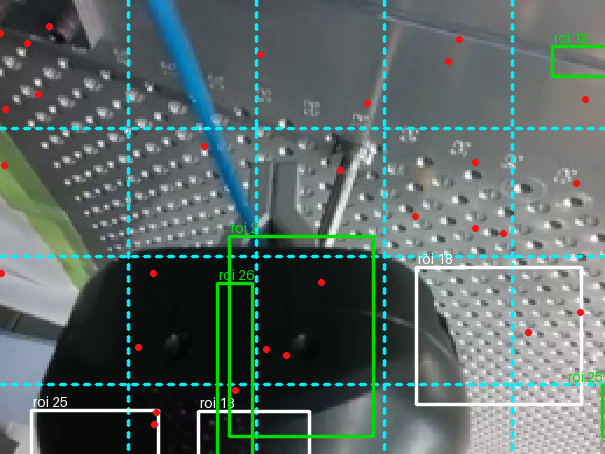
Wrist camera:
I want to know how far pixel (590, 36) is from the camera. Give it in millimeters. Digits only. 160
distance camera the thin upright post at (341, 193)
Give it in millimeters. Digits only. 233
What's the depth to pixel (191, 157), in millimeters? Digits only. 294
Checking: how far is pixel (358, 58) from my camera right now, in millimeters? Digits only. 195
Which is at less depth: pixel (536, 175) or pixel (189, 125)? pixel (536, 175)
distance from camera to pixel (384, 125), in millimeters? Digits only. 222
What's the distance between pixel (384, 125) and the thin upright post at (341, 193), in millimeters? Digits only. 33
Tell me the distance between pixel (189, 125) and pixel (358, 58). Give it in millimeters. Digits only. 100
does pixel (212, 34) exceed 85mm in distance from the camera yes
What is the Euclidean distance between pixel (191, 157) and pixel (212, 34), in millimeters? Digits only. 96
